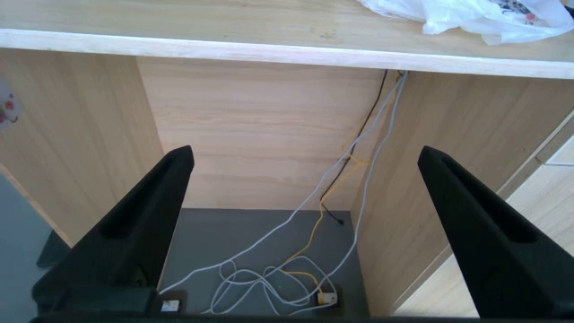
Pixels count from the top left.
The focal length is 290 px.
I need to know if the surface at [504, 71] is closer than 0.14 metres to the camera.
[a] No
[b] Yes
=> a
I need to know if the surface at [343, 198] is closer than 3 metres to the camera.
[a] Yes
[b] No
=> a
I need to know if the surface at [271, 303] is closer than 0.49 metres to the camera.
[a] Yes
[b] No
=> b
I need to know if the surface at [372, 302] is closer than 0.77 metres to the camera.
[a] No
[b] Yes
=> a
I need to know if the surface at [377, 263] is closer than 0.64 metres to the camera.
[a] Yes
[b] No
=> b
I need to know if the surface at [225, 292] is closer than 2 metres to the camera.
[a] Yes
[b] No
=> a
